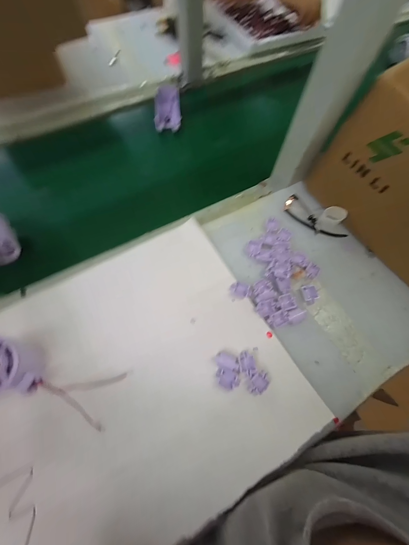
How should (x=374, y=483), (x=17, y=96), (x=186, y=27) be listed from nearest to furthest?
1. (x=374, y=483)
2. (x=186, y=27)
3. (x=17, y=96)

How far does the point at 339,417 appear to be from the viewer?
0.831 ft

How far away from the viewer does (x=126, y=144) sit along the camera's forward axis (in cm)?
57.9

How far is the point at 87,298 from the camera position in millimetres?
303

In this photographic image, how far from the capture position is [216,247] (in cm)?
31.9

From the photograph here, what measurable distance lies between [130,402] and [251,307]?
0.192 m

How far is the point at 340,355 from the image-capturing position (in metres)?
0.277

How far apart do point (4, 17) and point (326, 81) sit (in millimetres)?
597

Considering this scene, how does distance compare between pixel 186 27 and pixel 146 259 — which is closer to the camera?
pixel 146 259

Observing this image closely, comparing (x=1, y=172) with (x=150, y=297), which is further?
(x=1, y=172)

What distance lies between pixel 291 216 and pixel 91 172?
501 mm

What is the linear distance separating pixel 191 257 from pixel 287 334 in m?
0.175

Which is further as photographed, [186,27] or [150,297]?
[186,27]

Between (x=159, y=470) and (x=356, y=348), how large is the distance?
0.281 meters

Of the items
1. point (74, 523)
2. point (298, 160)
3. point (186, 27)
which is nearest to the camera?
point (74, 523)

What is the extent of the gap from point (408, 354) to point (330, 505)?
23.1 cm

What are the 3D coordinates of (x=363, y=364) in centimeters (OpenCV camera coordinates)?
(20.2, 11.7, 27.3)

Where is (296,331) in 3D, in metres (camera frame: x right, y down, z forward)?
(0.123, 0.080, 0.288)

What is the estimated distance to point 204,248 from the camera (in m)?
0.326

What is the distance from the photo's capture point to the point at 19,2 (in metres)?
0.411

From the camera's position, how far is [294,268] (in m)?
0.300

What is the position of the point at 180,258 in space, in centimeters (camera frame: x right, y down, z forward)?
(-3.7, -2.2, 33.4)

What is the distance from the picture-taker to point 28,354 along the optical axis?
23.8 centimetres
